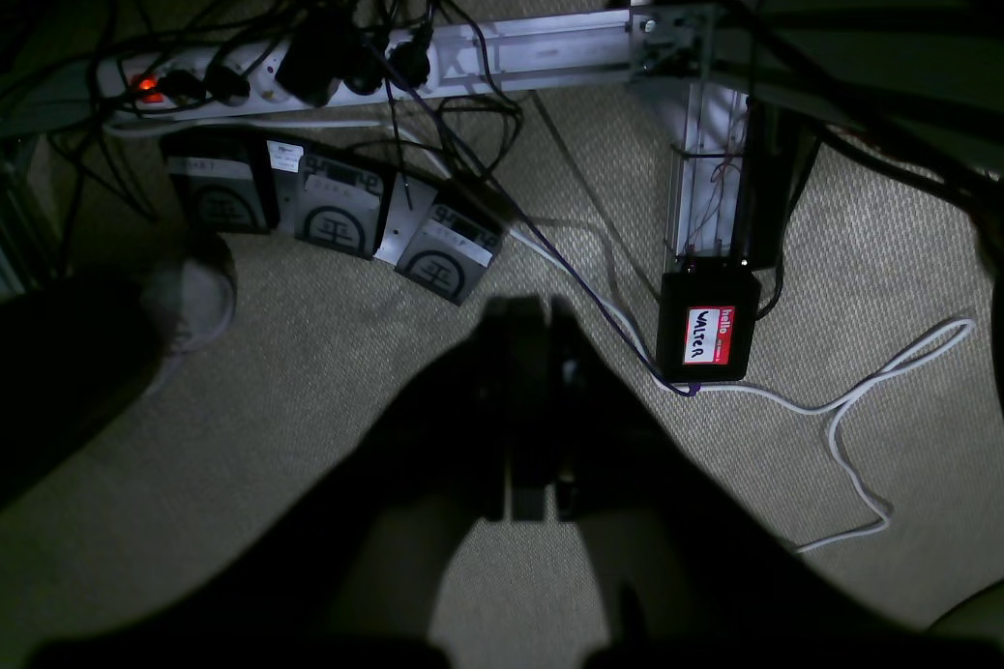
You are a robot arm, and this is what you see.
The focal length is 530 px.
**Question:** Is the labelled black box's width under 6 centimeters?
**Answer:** nope

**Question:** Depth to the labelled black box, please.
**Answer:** around 55.5 centimeters

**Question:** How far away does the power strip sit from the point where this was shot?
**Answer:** around 41.2 centimeters

